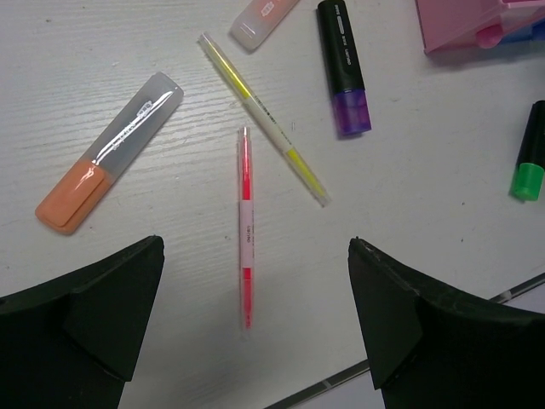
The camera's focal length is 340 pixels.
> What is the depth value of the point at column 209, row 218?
~24 cm
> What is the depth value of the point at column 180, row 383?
~23 cm
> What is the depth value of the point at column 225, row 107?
~24 cm
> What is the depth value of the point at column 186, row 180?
~23 cm
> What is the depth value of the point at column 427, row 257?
~30 cm
